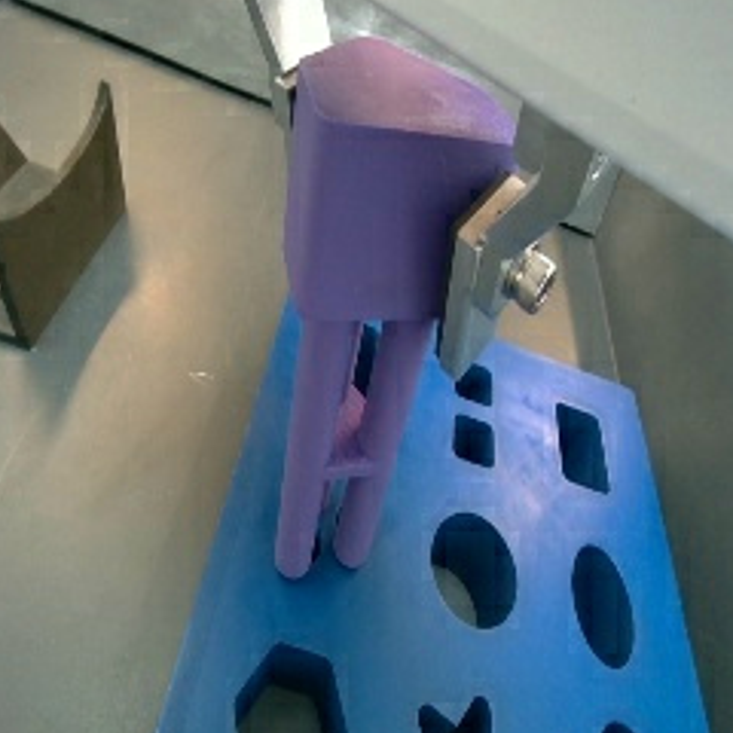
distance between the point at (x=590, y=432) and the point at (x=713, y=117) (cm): 26
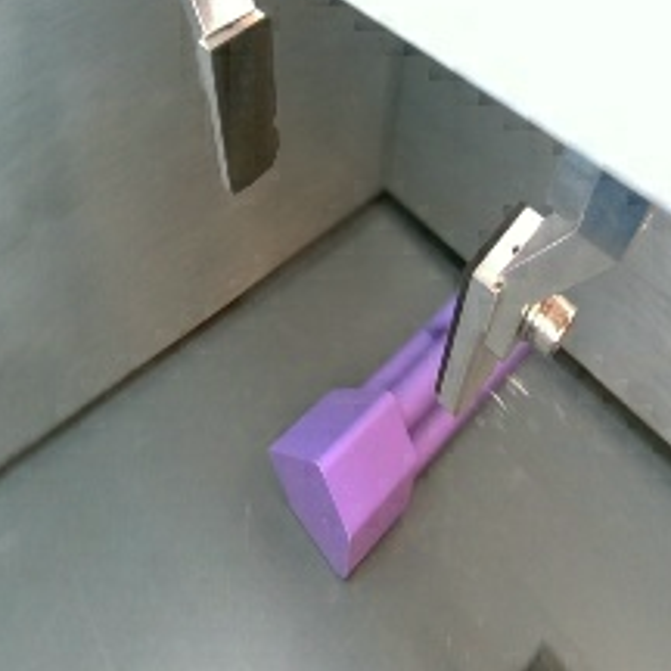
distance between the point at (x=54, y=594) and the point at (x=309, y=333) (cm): 16
